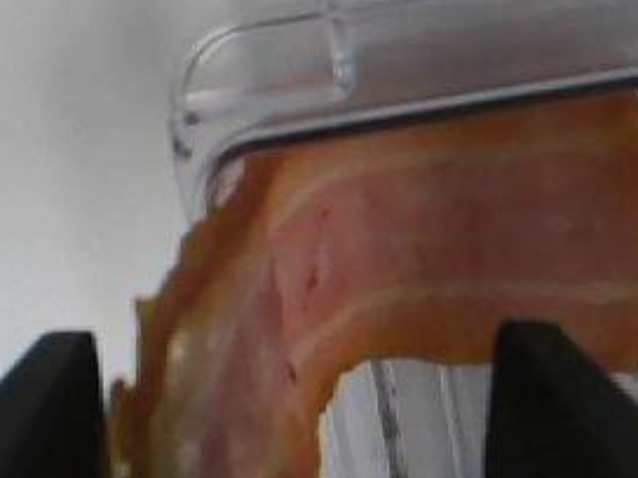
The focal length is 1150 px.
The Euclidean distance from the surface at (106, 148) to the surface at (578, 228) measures 7.4cm.
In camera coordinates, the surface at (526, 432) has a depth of 10.1cm.
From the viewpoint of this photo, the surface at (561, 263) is 18.1cm away.
